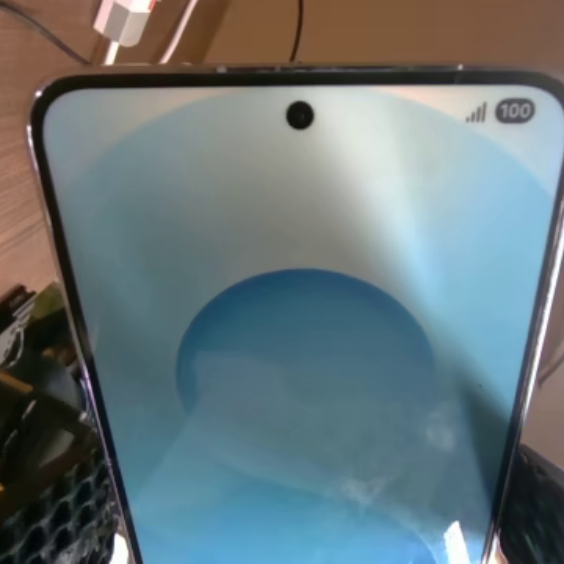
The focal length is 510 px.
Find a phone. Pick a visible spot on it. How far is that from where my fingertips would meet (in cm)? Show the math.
Where the fingertips would meet: pixel (310, 463), depth ≈ 9.5 cm
Phone: pixel (309, 213), depth ≈ 7.2 cm
Ahead = object depth - fingertip depth = 7.2 - 9.5 = -2.3 cm
Right of the fingertips ≈ 0.0 cm
Down from the fingertips ≈ -4.4 cm
Distance = sqrt(ahead^2 + right^2 + down^2) = sqrt((-2.3)^2 + 0.0^2 + (-4.4)^2) = 5.0 cm
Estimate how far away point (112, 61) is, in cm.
47.9
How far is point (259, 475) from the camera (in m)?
0.091
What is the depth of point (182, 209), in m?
0.072
